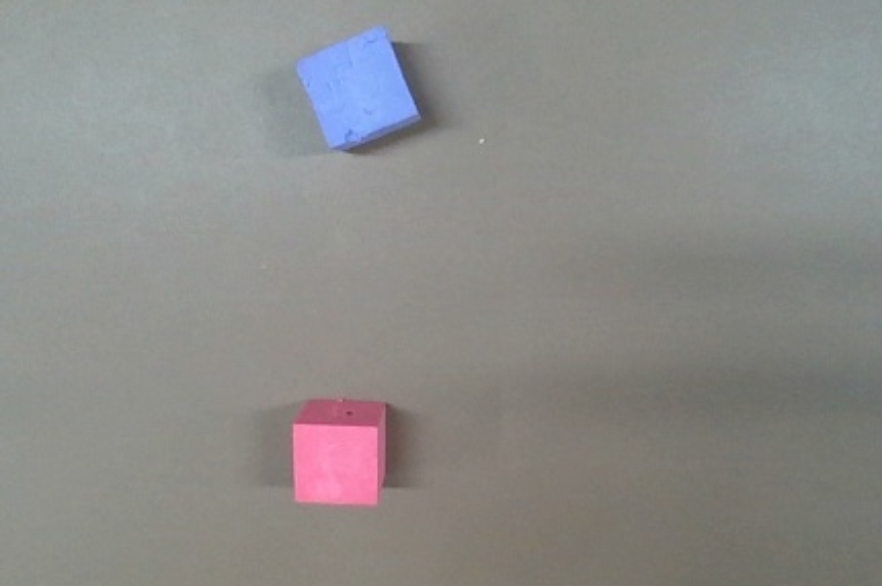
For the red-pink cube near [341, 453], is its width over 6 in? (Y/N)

N

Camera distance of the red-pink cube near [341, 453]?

55.5 cm

